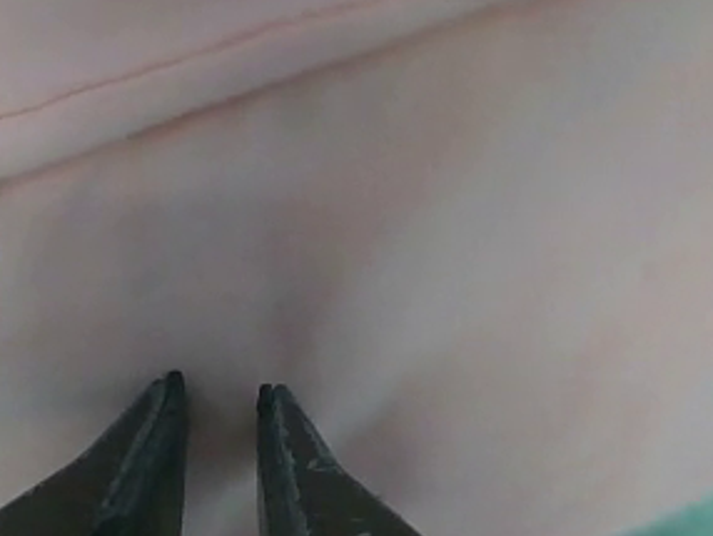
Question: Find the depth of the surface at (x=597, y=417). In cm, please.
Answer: 18.2 centimeters.

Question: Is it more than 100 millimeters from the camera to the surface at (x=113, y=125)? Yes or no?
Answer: Yes.

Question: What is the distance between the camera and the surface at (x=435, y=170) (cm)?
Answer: 15.7 centimeters.

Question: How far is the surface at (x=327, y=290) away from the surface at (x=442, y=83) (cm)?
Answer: 3.7 centimeters.

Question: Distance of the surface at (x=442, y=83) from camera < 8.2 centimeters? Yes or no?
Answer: No.

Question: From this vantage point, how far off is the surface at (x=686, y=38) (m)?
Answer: 0.169 meters.

